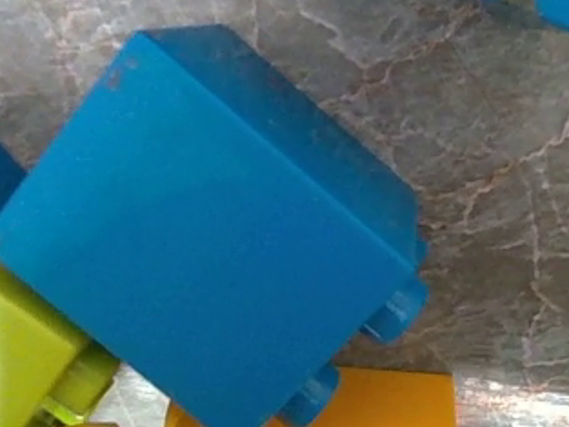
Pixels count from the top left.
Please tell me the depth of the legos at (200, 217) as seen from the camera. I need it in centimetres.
7.7 cm or so.
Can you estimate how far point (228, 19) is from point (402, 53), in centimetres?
They're about 2.6 cm apart.
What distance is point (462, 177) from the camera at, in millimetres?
102 mm or so.
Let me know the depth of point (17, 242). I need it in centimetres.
Maybe 8.2 cm.
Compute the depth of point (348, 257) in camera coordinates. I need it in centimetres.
It's about 7.5 cm away.
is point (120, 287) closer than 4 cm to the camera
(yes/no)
No
